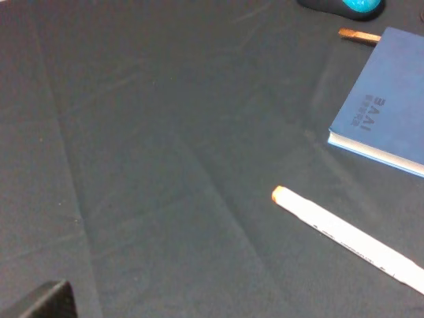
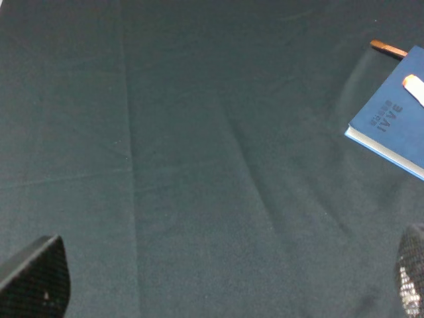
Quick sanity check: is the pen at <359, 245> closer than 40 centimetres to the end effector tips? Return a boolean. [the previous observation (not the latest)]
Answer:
true
